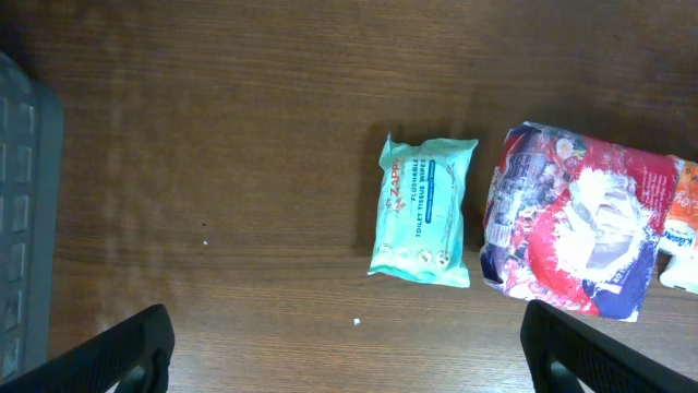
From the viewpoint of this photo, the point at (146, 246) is 316 millimeters away.
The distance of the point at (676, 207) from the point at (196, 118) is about 416 millimeters.
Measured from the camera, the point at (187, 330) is 319 millimeters away.
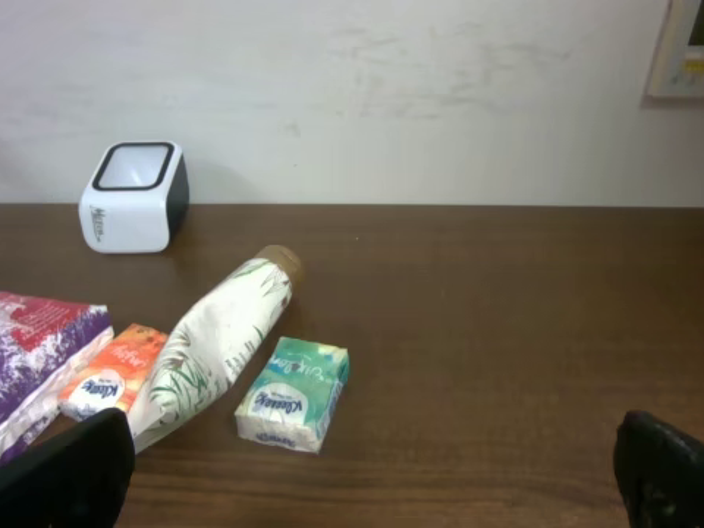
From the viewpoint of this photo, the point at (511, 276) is 470 millimeters away.
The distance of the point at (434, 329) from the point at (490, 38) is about 347 millimeters.
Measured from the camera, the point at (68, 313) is 332 millimeters away.
